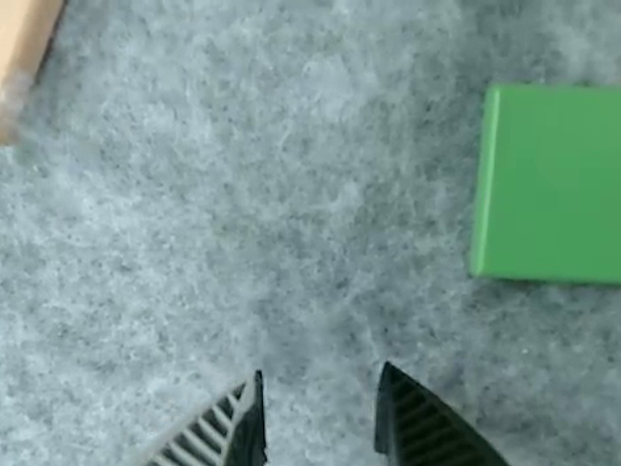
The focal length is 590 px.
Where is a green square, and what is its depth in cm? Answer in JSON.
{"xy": [582, 163], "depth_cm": 11.0}
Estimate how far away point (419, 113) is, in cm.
12.0
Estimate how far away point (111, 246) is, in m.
0.133
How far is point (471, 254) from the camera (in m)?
0.120
